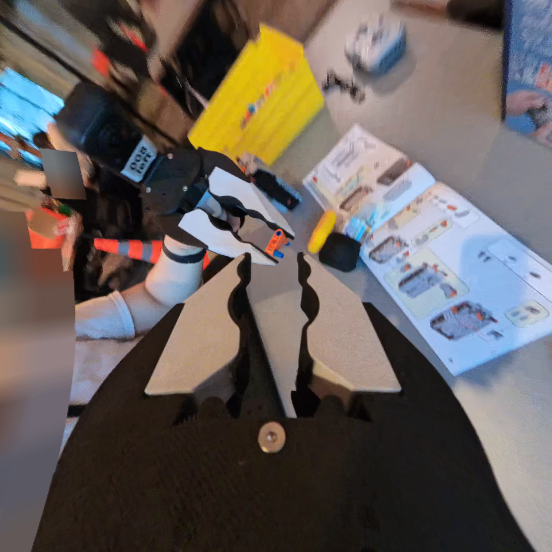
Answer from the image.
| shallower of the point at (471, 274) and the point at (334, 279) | point at (334, 279) |
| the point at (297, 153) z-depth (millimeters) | 464 |
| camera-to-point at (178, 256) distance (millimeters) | 361 |
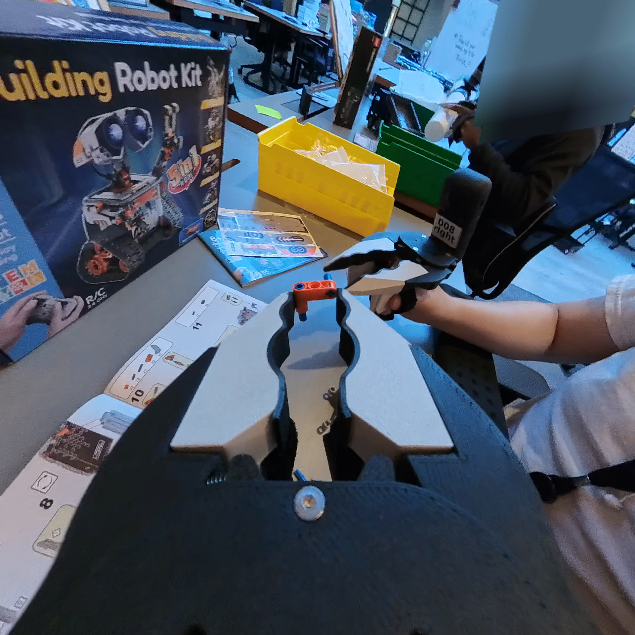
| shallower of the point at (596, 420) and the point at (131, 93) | point at (131, 93) |
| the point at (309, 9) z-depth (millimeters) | 3926 |
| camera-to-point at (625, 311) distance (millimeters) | 334 |
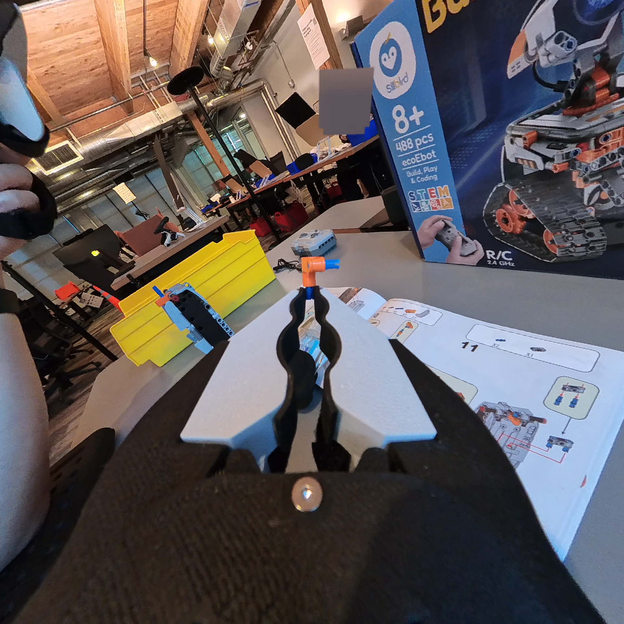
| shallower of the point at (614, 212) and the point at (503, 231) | point at (614, 212) |
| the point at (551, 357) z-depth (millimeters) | 168 |
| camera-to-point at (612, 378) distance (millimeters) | 145 |
